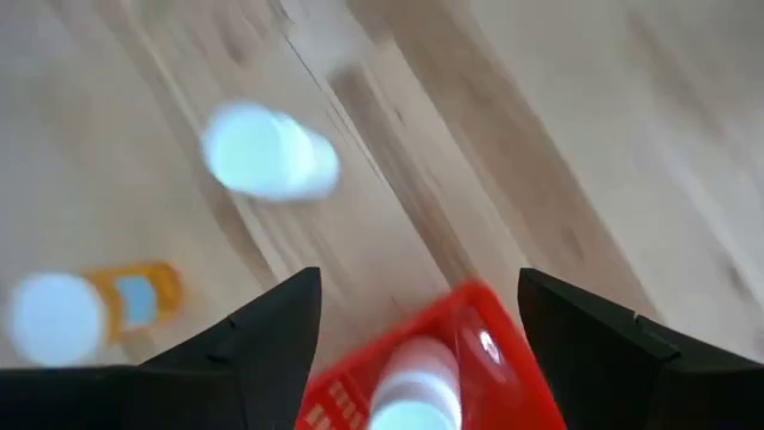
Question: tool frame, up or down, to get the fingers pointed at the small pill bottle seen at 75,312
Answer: Down.

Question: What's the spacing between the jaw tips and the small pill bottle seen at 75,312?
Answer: About 18 cm.

